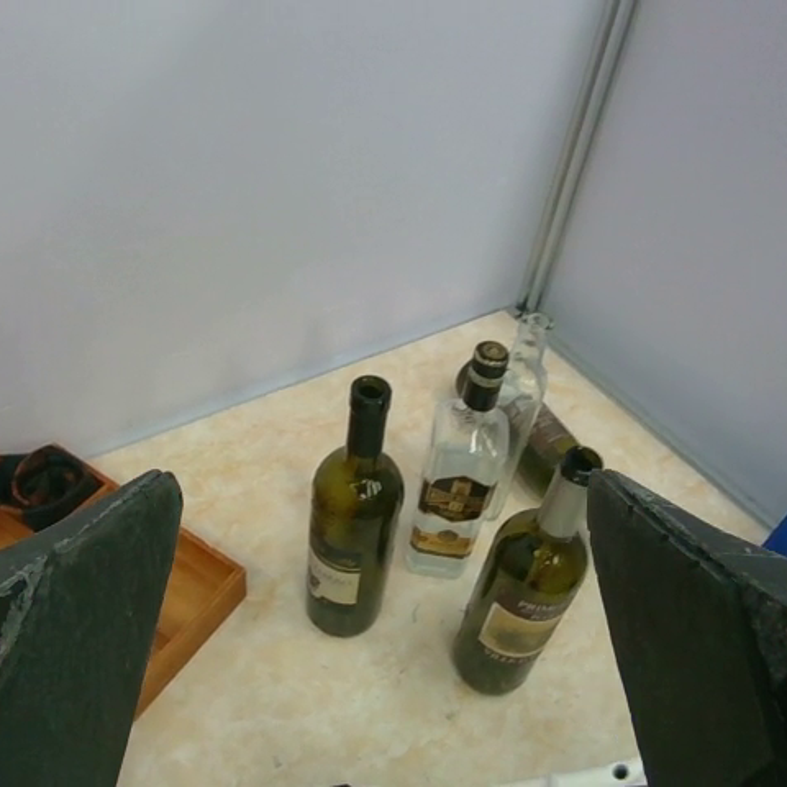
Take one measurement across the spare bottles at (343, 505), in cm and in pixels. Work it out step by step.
True size ~ 7.0 cm
Endpoints: (312, 503), (400, 509)
Apparent size = sqrt((400 - 312)**2 + (509 - 503)**2) = 88 px
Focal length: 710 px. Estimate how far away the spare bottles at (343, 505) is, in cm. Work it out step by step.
Distance = focal length * true size / apparent size = 710 * 7.0 / 88 = 56.5 cm
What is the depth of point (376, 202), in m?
0.83
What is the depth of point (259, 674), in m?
0.64
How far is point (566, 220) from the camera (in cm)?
101.7
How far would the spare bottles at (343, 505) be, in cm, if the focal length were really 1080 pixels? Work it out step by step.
Distance = focal length * true size / apparent size = 1080 * 7.0 / 88 = 85.9 cm
